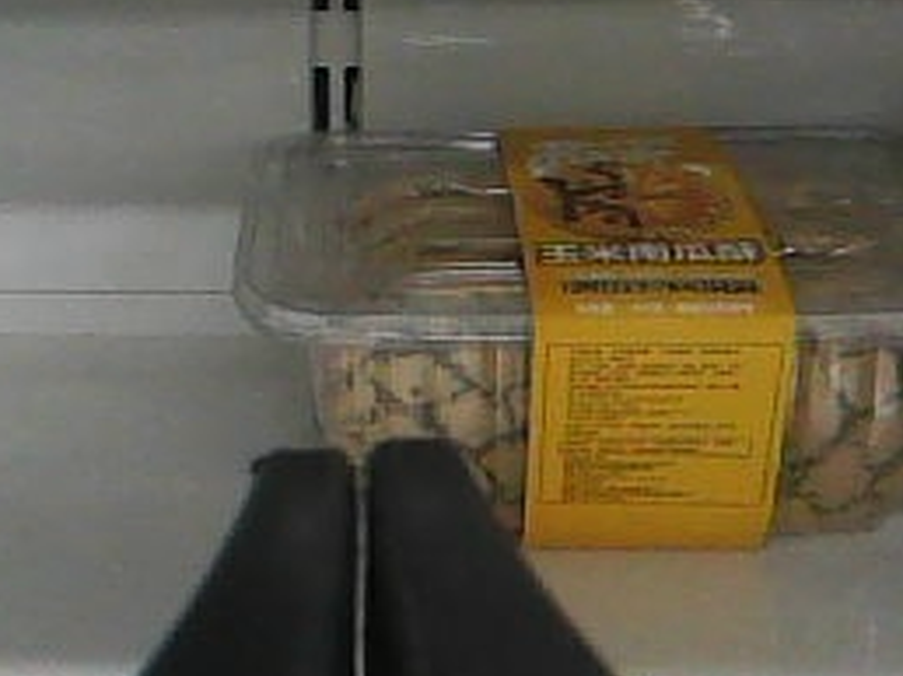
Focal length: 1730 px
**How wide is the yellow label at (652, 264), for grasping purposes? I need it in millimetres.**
71 mm

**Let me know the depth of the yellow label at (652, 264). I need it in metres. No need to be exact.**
0.50 m

